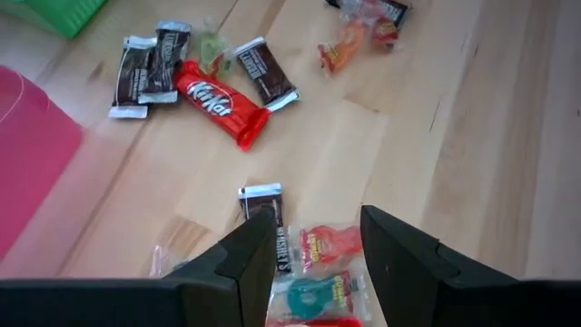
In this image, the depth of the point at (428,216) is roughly 0.219 m.
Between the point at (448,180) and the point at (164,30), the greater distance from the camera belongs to the point at (164,30).
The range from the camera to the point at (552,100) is 0.249 m.
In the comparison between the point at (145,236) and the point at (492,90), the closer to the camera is the point at (145,236).
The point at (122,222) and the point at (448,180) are 0.253 m apart.
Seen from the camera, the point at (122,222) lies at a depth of 0.222 m.
